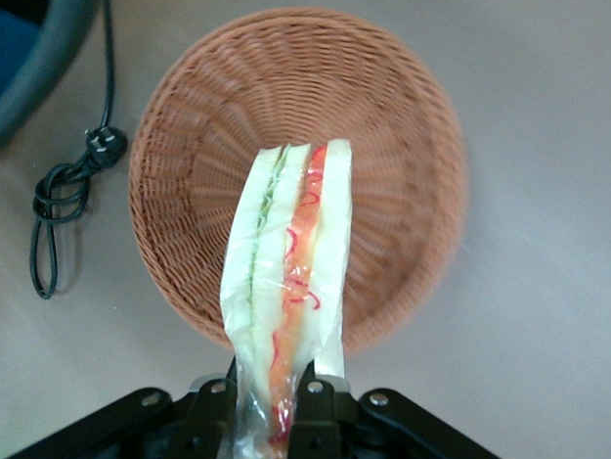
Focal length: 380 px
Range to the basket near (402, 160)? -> 0.323 m
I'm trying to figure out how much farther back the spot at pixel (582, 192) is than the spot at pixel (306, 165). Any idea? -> 0.129 m
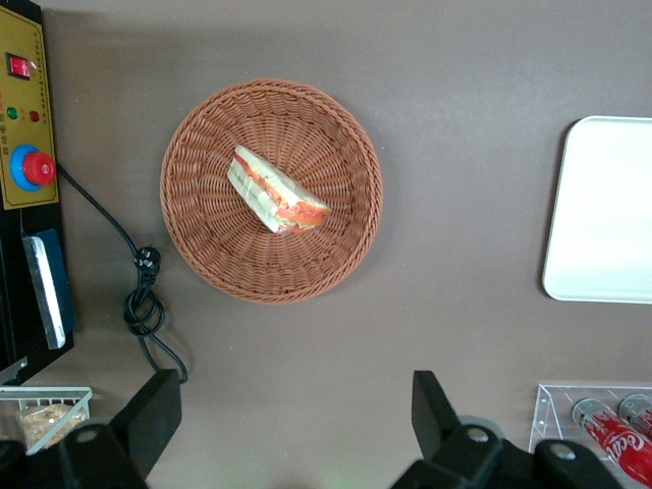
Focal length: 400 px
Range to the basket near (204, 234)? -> 0.561 m
